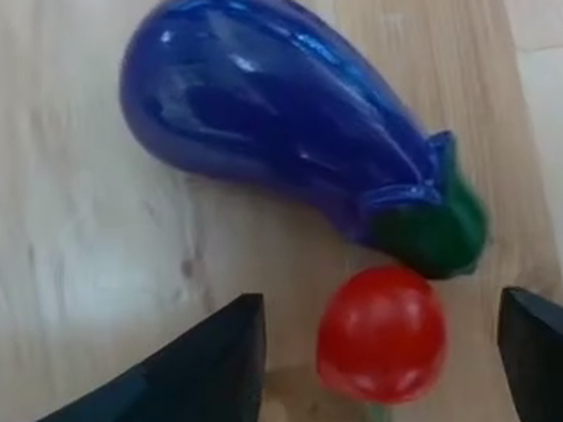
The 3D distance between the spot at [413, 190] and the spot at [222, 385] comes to 45 mm.
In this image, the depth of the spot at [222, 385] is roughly 78 mm.
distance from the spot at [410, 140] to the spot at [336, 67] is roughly 18 mm
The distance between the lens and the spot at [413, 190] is 98 mm.
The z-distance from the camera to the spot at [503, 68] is 129 mm.
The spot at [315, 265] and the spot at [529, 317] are 46 mm apart.
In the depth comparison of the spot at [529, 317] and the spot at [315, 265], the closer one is the spot at [529, 317].
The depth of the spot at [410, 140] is 100 mm.
